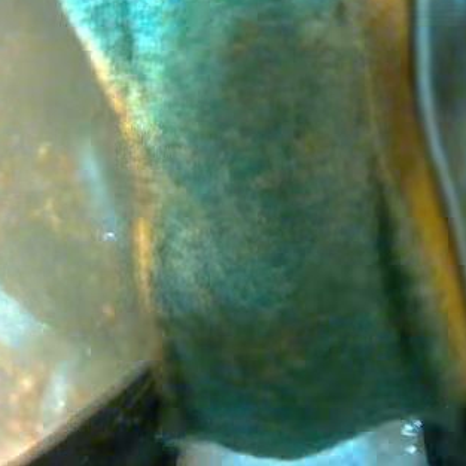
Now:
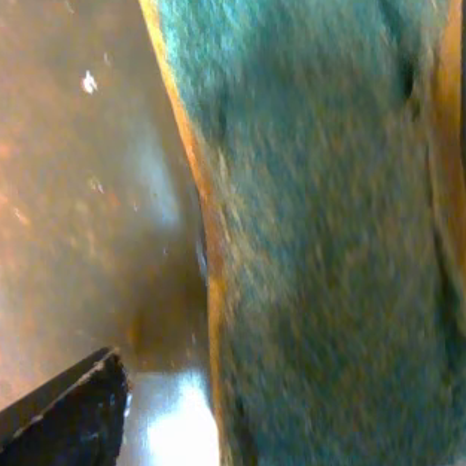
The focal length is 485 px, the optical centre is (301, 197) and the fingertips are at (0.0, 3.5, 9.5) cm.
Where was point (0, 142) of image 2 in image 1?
out of view
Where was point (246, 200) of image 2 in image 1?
[161, 129]
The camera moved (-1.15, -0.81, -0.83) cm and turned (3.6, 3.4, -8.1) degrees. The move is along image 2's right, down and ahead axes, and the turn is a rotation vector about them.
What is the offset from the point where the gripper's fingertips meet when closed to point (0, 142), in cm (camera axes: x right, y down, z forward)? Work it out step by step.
Match in image 1: out of view, so can't triangulate
Estimated depth ≈ 9.8 cm
Right of the camera = (x - centre x) × depth / focal length = (0 - 301) × 9.8 / 485 = -6.1 cm
Down from the camera = (y - centre y) × depth / focal length = (142 - 197) × 9.8 / 485 = -1.1 cm
From the fingertips = (right, down, depth) - fingertips = (-6.1, -1.1, 9.8) - (0.0, 3.5, 9.5) = (-6.1, -4.6, 0.3) cm
Would closing now pinch that exact spot? no
